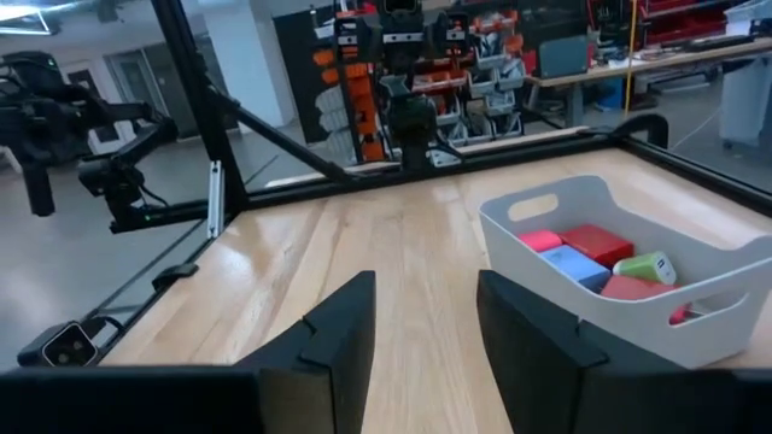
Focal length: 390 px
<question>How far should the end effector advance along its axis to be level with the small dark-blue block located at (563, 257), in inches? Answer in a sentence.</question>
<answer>Counting only the direction the gripper points, the small dark-blue block located at (563, 257) is ahead of the jaw tips by 9.3 in.</answer>
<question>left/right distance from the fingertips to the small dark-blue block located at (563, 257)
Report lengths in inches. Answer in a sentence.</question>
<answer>The left/right displacement of the small dark-blue block located at (563, 257) relative to the tool tip is 6.1 in to the right.</answer>
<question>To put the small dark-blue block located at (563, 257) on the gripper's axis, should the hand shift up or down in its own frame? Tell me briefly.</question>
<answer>It's down.</answer>
